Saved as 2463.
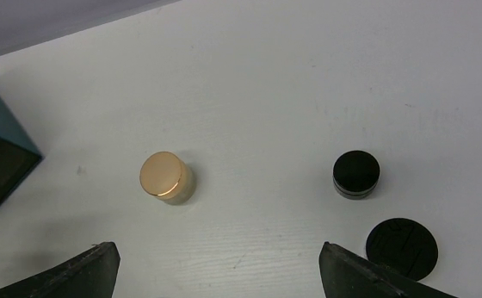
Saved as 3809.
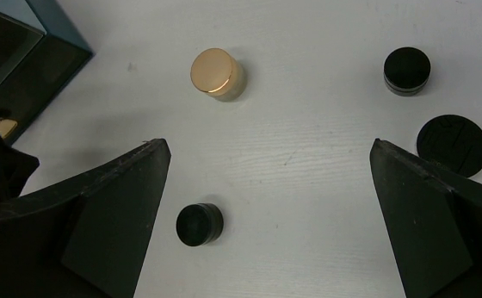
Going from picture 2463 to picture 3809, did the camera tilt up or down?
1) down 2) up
1
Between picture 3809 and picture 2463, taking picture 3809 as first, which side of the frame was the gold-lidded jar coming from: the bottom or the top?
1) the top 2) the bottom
1
